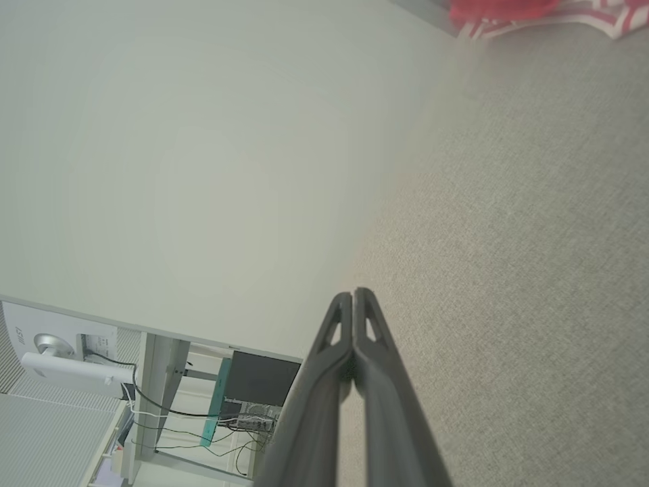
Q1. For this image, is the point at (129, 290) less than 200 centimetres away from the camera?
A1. Yes

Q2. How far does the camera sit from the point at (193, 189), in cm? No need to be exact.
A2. ~81 centimetres

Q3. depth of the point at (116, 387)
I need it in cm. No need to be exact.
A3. ~123 centimetres

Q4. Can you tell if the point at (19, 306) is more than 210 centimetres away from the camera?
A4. No

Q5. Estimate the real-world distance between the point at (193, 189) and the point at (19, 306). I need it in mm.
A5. ~715 millimetres

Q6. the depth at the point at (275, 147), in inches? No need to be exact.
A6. ~30 inches

